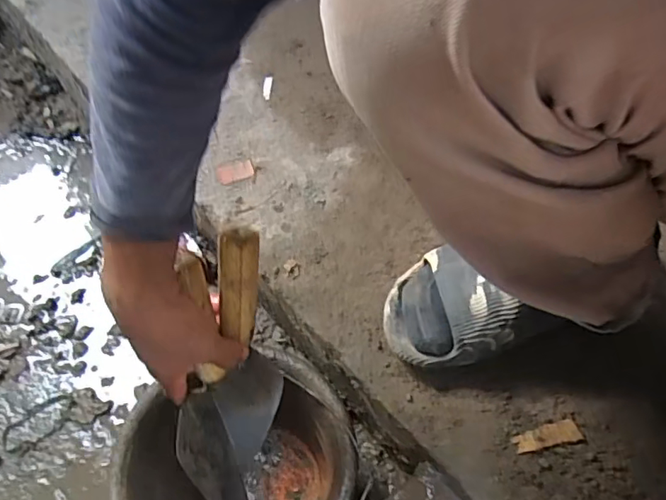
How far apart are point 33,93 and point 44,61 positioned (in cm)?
7.5

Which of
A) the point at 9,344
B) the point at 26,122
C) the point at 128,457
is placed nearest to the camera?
the point at 128,457

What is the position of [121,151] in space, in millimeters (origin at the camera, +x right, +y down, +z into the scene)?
(-132, -61, 327)

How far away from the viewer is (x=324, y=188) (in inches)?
26.57

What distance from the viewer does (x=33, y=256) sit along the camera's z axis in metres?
0.949

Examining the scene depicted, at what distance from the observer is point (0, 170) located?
3.568 ft

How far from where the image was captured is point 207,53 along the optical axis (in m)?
0.312

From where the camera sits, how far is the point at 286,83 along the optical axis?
81.9 cm

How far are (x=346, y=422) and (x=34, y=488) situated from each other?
47.2 centimetres

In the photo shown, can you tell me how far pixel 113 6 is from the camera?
283 millimetres

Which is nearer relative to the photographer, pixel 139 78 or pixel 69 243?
pixel 139 78

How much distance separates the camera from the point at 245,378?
1.874ft

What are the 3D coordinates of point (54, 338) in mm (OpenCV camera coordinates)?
(-446, 142, 836)

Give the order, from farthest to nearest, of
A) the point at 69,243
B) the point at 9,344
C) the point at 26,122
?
the point at 26,122
the point at 69,243
the point at 9,344

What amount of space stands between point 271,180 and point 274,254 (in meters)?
0.114

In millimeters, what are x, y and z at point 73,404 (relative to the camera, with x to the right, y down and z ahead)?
(-386, 229, 775)

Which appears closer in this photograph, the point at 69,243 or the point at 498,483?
the point at 498,483

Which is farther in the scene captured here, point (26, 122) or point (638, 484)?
point (26, 122)

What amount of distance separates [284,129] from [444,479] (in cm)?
48.6

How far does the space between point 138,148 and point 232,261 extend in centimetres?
14.0

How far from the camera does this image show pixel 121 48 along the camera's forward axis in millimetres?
293

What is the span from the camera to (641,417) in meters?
0.516

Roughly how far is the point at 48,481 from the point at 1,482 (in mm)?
68
